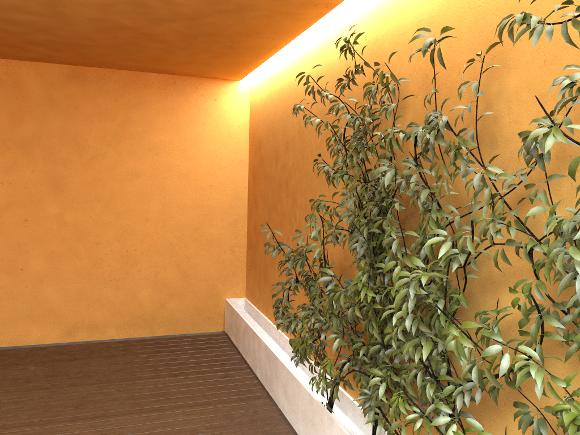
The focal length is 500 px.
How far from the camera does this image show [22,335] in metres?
5.38

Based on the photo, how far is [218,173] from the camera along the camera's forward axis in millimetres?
5930

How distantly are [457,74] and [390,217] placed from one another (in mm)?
846

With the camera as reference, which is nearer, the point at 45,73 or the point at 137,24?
the point at 137,24

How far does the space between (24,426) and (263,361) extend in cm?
191

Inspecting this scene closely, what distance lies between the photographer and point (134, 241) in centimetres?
568

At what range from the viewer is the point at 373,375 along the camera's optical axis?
2.57 meters

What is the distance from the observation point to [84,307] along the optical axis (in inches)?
219

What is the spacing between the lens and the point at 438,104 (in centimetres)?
248

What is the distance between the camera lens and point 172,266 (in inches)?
230

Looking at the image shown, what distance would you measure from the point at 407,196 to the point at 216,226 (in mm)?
3576

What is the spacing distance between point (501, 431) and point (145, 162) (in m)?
4.62

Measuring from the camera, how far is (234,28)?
12.7 feet

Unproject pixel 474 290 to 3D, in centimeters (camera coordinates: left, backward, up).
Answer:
(-82, -223, -32)

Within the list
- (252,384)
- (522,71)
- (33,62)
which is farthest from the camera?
(33,62)

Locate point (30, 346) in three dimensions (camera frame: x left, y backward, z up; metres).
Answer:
(2.76, -5.35, -1.38)

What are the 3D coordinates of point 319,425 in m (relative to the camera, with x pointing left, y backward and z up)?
(-0.19, -3.25, -1.35)

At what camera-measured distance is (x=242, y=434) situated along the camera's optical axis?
3.62 meters

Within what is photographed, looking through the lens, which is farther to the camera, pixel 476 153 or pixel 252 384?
pixel 252 384

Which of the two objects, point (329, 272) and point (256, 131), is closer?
point (329, 272)

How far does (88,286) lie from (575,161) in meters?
5.22

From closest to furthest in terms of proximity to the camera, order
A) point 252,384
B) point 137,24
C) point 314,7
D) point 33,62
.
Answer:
point 314,7 → point 137,24 → point 252,384 → point 33,62

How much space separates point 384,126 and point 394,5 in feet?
2.24
